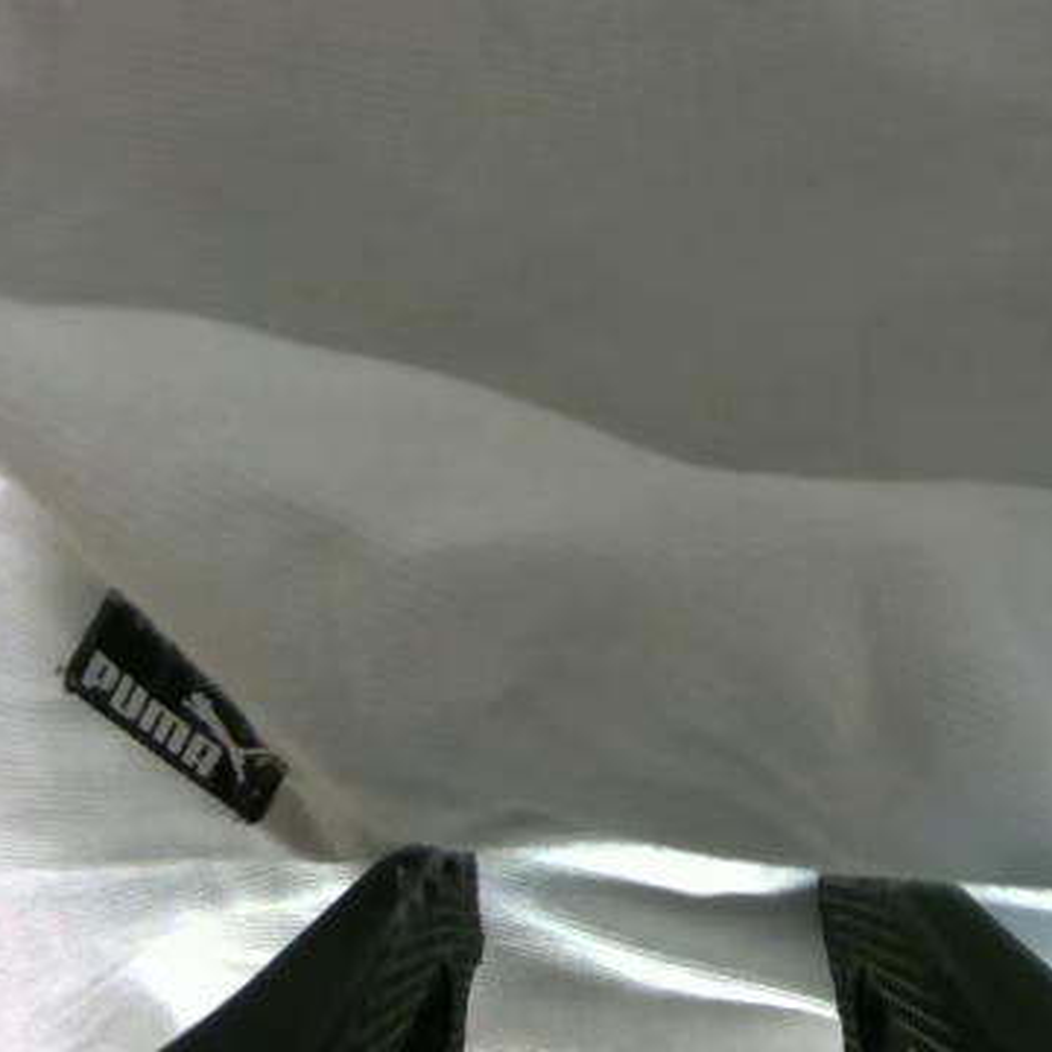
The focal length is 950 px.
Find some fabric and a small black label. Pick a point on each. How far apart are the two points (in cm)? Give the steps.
Fabric: at (924, 512), depth ≈ 8.8 cm
Small black label: at (132, 676), depth ≈ 9.9 cm
Gap across the image ≈ 8.1 cm
Depth gap = 9.9 - 8.8 = 1.1 cm
Total distance = √(gap across the image² + depth gap²) = √(8.1² + 1.1²) = 8.2 cm
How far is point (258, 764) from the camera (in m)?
0.101
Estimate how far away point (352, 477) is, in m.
0.087
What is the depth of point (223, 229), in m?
0.085
